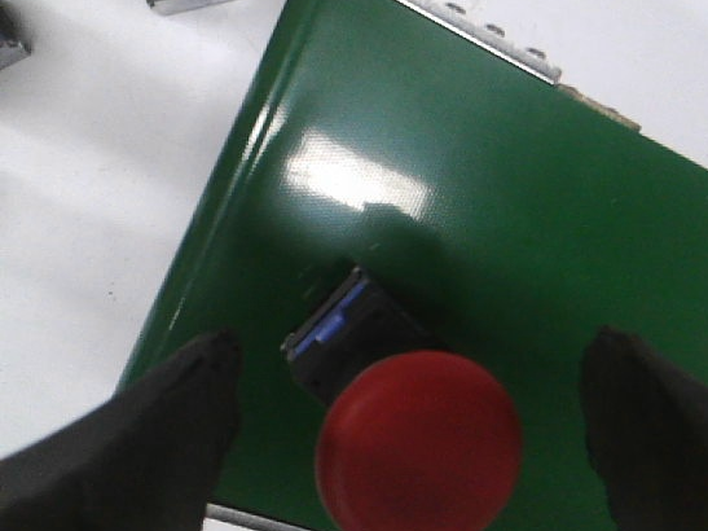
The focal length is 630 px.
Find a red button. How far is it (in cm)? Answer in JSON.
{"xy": [418, 448], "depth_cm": 12.2}
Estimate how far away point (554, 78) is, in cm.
18.8
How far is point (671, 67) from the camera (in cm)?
27.4
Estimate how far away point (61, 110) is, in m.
0.22
